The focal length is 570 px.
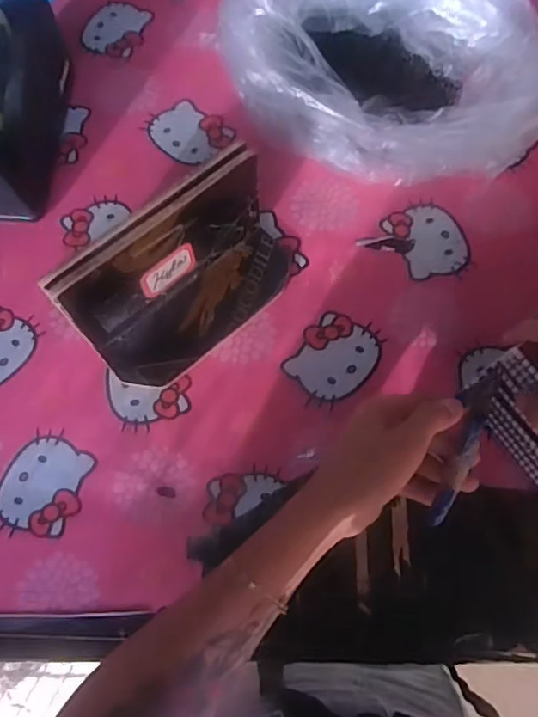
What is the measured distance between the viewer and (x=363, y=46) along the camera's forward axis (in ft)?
2.04

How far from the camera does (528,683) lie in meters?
1.25

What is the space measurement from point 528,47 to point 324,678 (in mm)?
623

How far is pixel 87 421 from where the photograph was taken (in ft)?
1.67

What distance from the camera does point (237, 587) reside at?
354 millimetres

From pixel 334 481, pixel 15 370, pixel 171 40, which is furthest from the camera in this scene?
pixel 171 40

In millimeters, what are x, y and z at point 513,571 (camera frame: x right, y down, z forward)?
(198, 173, 468)

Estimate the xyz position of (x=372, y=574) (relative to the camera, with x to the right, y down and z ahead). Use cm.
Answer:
(8.4, 17.6, 46.7)

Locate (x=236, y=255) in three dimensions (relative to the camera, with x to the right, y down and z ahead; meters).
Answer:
(-0.031, -0.099, 0.552)

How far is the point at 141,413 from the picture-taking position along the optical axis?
0.51m

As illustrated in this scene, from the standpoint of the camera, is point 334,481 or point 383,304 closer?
point 334,481

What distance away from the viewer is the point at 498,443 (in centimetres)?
49.6

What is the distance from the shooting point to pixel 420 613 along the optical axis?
460 millimetres

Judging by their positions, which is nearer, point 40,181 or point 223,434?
point 223,434

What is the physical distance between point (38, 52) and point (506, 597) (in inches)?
25.83

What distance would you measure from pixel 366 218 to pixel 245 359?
0.627 feet

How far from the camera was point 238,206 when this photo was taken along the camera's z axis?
1.666 ft

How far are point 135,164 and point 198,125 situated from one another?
83 millimetres

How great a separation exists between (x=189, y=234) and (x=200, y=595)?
0.29m

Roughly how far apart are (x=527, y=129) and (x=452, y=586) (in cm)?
42.1

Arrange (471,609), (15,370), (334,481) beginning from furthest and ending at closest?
1. (15,370)
2. (471,609)
3. (334,481)

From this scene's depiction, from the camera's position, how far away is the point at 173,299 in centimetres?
54.1

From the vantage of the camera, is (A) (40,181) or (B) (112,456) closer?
(B) (112,456)
